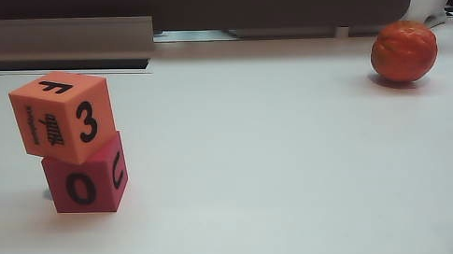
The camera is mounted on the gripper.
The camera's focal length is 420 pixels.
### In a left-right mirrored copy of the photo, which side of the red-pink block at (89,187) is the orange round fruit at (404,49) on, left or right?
left

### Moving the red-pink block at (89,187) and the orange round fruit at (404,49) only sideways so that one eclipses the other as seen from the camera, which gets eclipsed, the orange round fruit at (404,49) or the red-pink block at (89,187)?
the orange round fruit

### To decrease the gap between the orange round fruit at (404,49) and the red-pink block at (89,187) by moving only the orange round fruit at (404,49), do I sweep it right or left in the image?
left

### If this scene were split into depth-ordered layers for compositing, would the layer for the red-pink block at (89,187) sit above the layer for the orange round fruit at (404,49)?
yes

